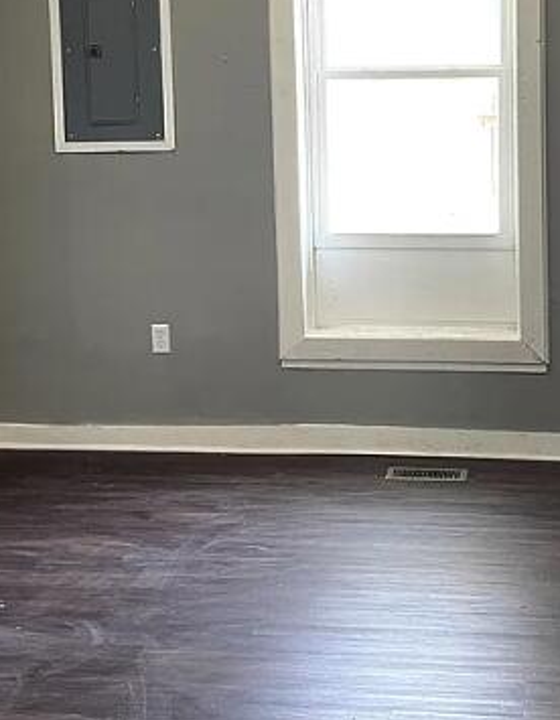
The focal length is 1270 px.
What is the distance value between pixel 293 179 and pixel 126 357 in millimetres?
878

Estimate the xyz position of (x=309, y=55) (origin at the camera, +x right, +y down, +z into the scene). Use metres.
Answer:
(0.10, -1.05, 4.32)

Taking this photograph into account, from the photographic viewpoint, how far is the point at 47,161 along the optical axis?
4.51m

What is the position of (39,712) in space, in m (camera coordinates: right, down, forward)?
(-0.49, 0.73, 2.81)

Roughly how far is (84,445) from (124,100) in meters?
1.23

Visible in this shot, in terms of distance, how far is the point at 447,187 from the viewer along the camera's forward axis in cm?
433

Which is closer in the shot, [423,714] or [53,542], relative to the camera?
[423,714]

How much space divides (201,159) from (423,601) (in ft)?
6.07

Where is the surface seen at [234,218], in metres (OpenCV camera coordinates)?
(-0.16, -0.49, 4.41)

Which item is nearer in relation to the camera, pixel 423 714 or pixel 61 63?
pixel 423 714

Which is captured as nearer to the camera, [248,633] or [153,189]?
[248,633]

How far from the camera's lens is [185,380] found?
457 cm

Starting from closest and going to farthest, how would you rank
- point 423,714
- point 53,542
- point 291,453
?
point 423,714, point 53,542, point 291,453

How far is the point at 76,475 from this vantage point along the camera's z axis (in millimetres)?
4381

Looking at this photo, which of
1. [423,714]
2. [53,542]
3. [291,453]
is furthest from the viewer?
[291,453]

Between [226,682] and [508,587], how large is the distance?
2.66 ft

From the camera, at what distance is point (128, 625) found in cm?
321

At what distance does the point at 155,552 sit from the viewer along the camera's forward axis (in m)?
3.66

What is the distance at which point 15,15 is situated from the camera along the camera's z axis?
4.44 metres

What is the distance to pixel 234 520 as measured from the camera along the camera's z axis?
387 cm

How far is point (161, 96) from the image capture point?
437 cm

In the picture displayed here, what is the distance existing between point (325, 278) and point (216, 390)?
55 centimetres

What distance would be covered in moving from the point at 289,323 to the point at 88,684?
1.78m
